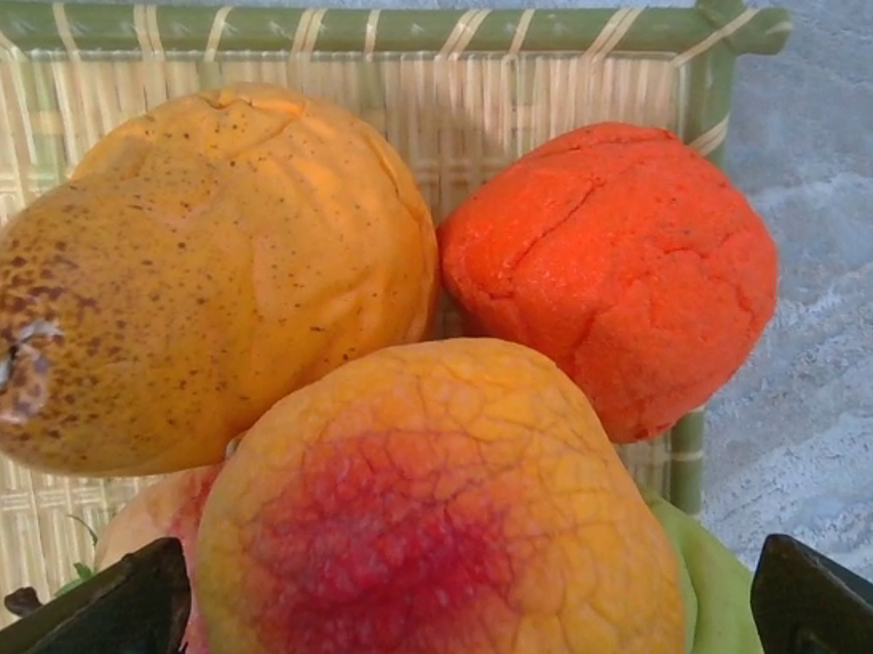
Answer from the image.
If this photo were flipped upside down, would the red blush at 436,547 appear above the speckled yellow-orange fruit at 198,278?
yes
Which direction, right or left in the image, do you nudge the speckled yellow-orange fruit at 198,278 to move it nearer the red blush at 436,547?
right
If the image were rotated 90 degrees counterclockwise, would the red blush at 436,547 be below or above the speckled yellow-orange fruit at 198,278?
above
Using the usual image convention with the origin at the top-left corner, which has a greater row index: the red blush at 436,547 or the speckled yellow-orange fruit at 198,278?
the red blush
